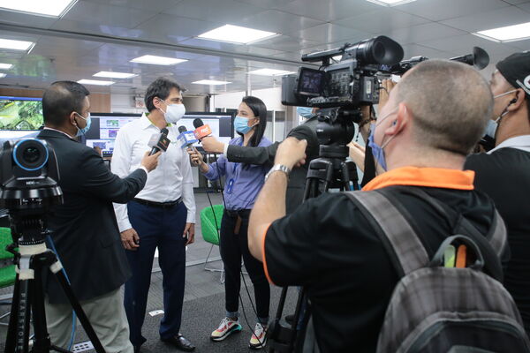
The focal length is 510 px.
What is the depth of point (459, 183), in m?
1.311
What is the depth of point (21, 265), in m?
1.738
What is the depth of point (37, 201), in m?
1.737
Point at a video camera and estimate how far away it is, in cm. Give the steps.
Pixel: (342, 75)
Opposite edges: (282, 100), (402, 50)
Apparent span = √((402 - 282)² + (100 - 50)²) = 130 px
Real span ≈ 44.9 cm
Depth = focal length × real span / apparent span = 510 × 44.9 / 130 = 176.1 cm
